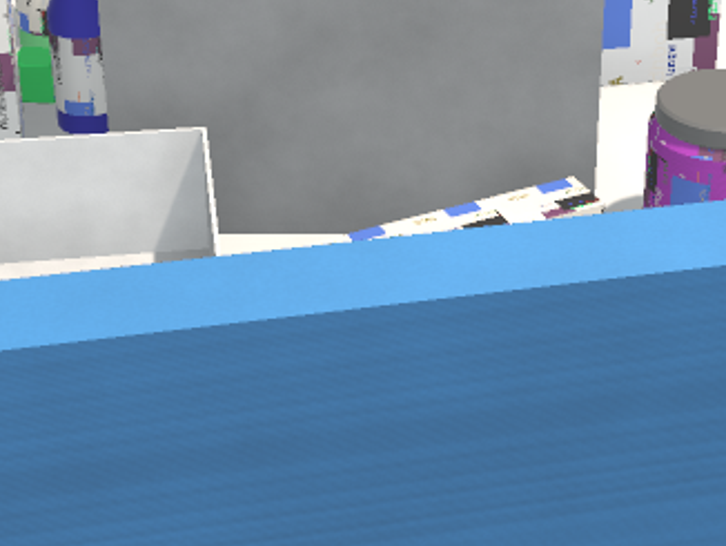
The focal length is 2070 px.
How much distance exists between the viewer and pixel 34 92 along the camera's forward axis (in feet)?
4.803

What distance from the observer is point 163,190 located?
126.7cm

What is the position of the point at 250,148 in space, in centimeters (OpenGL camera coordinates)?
(-6.9, 7.7, -128.0)

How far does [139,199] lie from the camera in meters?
1.269

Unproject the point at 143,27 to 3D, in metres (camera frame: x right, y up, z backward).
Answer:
(-0.131, 0.146, -1.240)

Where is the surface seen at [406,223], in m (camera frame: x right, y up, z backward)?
(0.026, 0.029, -1.225)

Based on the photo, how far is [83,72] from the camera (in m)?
1.402

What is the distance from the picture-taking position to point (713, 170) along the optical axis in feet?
4.003

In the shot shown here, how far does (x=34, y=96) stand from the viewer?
1.466 metres

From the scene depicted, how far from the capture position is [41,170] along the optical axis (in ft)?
4.102

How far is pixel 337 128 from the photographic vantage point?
127.0 centimetres

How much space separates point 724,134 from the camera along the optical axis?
47.65 inches
